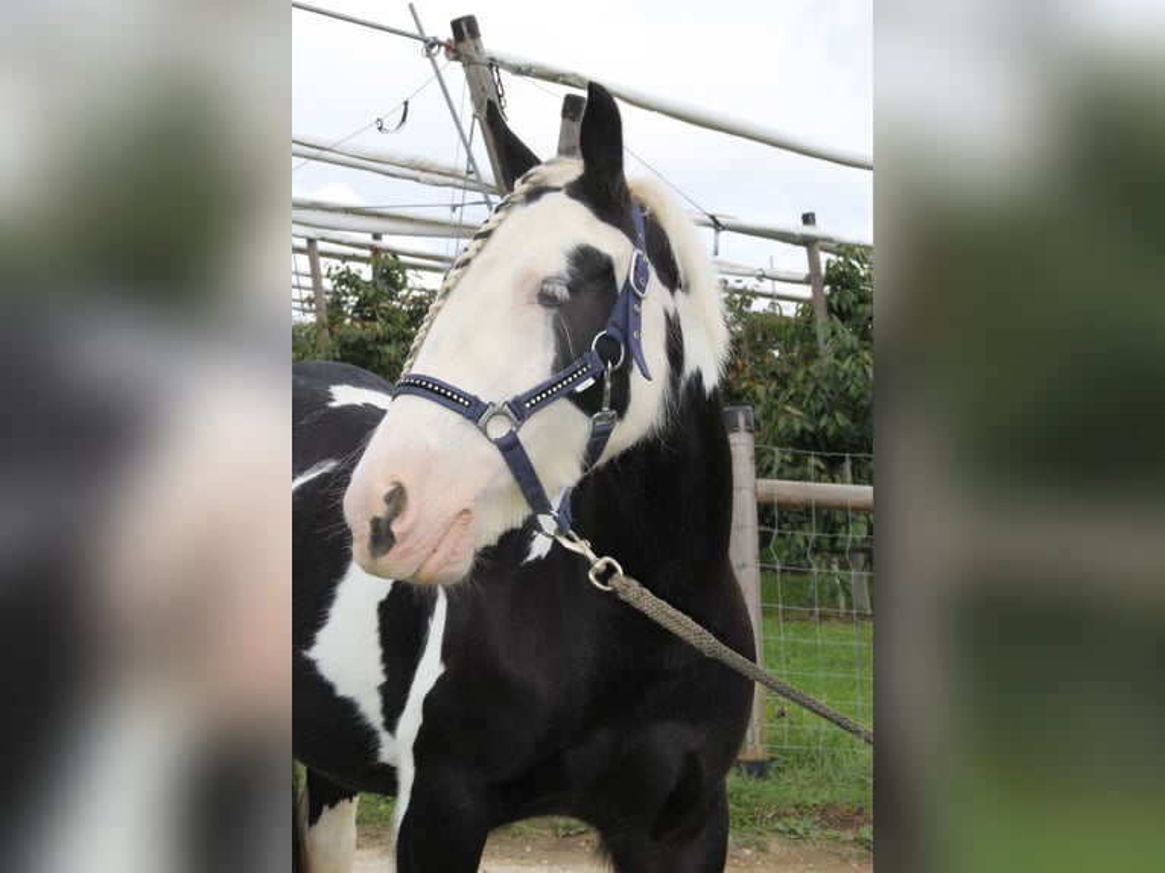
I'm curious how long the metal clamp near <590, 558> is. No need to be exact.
about 11 centimetres
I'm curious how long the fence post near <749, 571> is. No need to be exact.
about 114 centimetres
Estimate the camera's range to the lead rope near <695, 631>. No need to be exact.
about 237 centimetres
